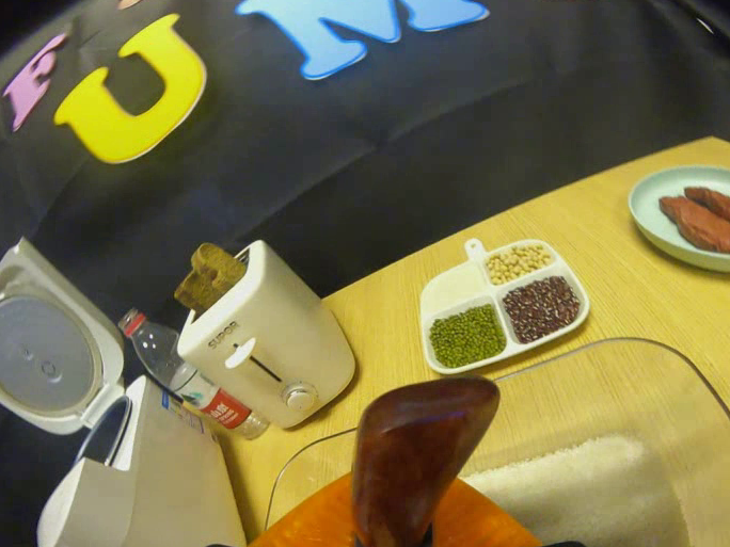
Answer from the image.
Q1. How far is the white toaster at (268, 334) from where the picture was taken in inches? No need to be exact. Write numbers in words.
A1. Eleven inches

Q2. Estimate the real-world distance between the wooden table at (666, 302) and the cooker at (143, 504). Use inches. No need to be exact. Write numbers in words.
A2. Seventeen inches

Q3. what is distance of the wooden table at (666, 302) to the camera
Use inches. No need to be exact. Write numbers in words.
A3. Eight inches

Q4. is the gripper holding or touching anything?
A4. there's a glossy dark reddish-brown piece right at the gripper, but it's not clear if it's being held or is part of the gripper.

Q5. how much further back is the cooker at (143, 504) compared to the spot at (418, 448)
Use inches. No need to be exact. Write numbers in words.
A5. Three inches

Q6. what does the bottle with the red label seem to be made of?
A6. clear plastic

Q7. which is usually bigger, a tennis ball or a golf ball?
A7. a tennis ball is bigger than a golf ball.

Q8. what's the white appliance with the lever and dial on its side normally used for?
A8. toasting bread

